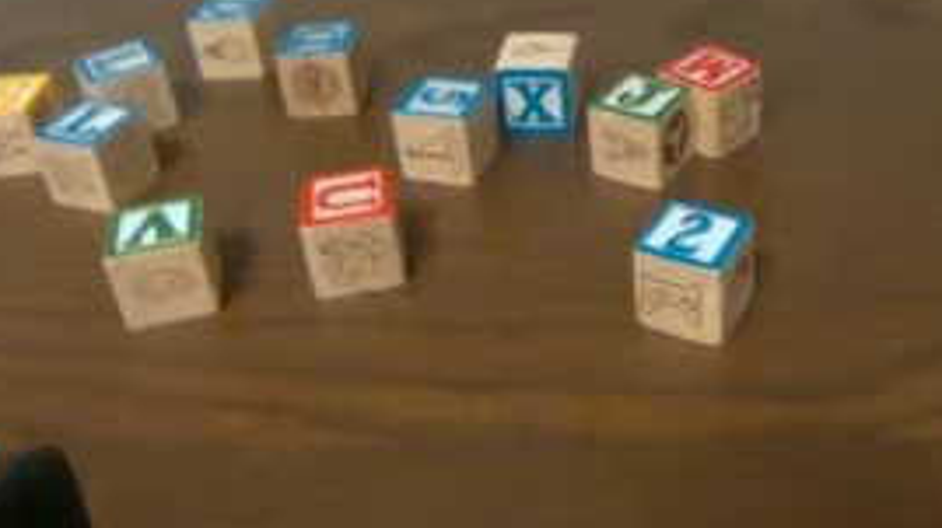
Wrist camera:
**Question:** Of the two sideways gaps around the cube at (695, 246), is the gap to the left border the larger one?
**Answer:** yes

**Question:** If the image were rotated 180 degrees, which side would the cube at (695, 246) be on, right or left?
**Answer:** left

